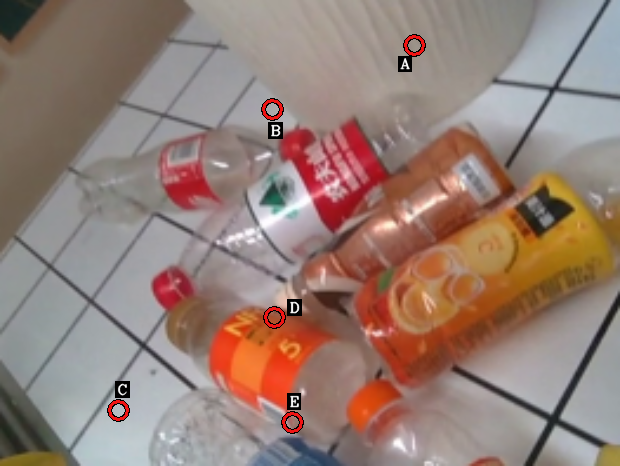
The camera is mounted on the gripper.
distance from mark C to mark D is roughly 18 cm
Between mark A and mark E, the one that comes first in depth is mark E.
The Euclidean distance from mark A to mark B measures 20 cm.
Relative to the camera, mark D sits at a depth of 35 cm.
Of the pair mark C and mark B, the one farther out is mark B.
